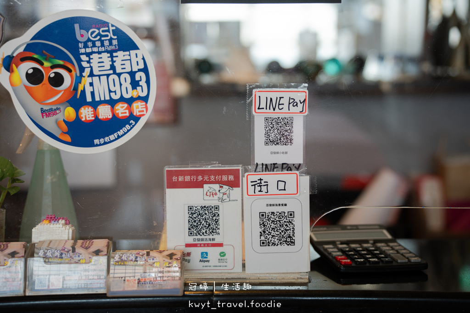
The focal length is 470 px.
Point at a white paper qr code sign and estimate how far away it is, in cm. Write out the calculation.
Location: (277, 231)
Edges: (270, 271), (300, 176)
Apparent size = √((300 − 270)² + (271 − 176)²) = 100 px
Actual size ≈ 12.6 cm
Distance from the camera = focal length × actual size / apparent size = 470 × 12.6 / 100 = 59.2 cm
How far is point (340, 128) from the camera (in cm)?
58.8
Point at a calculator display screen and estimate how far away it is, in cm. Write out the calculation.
Location: (350, 234)
Edges: (313, 234), (387, 234)
Apparent size = 387 − 313 = 74 px
Actual size ≈ 11.2 cm
Distance from the camera = focal length × actual size / apparent size = 470 × 11.2 / 74 = 71.1 cm
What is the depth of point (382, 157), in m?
0.616
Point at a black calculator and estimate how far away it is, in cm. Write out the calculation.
Location: (363, 249)
Edges: (310, 238), (427, 263)
Apparent size = √((427 − 310)² + (263 − 238)²) = 120 px
Actual size ≈ 16.5 cm
Distance from the camera = focal length × actual size / apparent size = 470 × 16.5 / 120 = 64.6 cm
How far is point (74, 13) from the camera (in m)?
0.561
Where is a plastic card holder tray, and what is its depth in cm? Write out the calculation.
Location: (66, 275)
Edges: (26, 276), (106, 273)
Apparent size = √((106 − 26)² + (276 − 273)²) = 80 px
Actual size ≈ 9.3 cm
Distance from the camera = focal length × actual size / apparent size = 470 × 9.3 / 80 = 54.6 cm
